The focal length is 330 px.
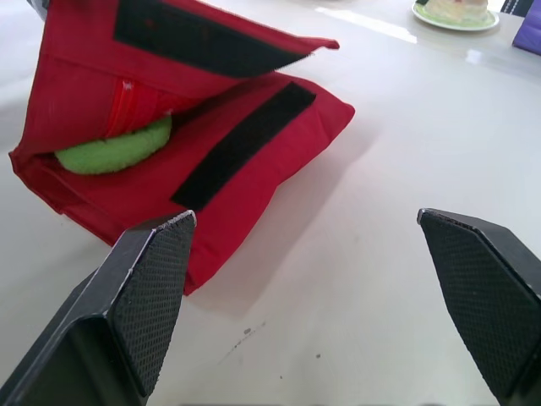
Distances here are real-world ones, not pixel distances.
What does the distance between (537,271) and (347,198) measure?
0.164 metres

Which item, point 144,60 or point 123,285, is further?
point 144,60

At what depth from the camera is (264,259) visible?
192 mm

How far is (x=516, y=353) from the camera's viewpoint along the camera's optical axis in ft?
0.206

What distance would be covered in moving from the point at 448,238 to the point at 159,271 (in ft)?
0.242

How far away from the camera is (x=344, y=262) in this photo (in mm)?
190

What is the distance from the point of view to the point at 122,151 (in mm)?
198

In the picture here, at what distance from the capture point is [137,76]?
18.0 centimetres

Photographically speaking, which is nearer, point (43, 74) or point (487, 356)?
point (487, 356)

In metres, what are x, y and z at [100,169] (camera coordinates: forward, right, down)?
(0.196, -0.102, -0.019)

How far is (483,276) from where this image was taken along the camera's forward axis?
0.237 feet

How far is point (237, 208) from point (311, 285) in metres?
0.059

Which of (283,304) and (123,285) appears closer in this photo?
(123,285)

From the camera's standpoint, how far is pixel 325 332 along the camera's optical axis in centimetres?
16.2

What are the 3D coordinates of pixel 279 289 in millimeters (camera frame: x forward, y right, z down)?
(178, 4, 47)

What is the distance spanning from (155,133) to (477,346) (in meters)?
0.196

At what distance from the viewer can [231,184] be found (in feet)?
0.612

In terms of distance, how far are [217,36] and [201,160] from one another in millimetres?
70

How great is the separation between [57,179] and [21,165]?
20 millimetres

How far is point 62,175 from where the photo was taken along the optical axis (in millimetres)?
198

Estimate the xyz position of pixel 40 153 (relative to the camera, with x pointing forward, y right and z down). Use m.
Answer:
(0.191, -0.135, -0.028)
